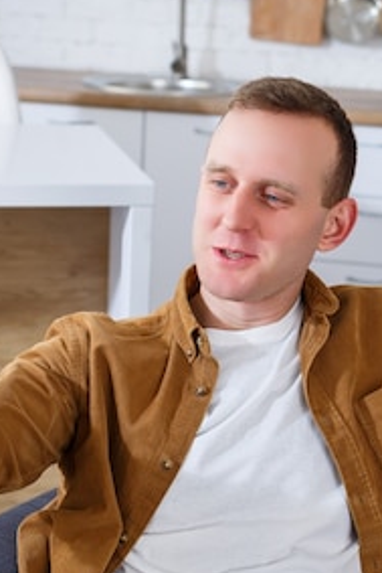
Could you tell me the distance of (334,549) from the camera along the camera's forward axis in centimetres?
145

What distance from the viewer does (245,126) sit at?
1.47 meters

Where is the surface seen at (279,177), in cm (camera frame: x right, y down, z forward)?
(10, -12, 147)

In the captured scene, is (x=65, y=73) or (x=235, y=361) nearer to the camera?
(x=235, y=361)

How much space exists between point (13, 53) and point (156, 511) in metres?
3.26

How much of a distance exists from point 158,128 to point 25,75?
25.8 inches

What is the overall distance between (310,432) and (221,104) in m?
2.30

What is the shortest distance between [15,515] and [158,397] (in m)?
0.30

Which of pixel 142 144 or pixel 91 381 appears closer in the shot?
pixel 91 381

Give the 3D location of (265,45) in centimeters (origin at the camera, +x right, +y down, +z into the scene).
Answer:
(25, -79, 434)

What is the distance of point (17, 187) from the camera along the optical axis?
223cm

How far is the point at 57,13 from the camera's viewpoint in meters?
4.43

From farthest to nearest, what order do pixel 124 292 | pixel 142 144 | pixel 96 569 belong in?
pixel 142 144 → pixel 124 292 → pixel 96 569

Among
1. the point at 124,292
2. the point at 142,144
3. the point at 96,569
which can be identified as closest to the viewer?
the point at 96,569

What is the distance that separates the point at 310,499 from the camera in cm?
146

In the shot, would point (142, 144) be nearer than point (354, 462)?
No

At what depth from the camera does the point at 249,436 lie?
1473 millimetres

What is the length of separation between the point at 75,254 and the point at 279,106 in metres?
1.05

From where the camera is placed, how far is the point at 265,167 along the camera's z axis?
1466mm

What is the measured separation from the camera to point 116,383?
1.47 metres

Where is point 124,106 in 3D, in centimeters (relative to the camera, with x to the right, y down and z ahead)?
(-19, -51, 378)

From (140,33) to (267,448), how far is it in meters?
3.13

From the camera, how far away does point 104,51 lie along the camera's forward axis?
4442mm
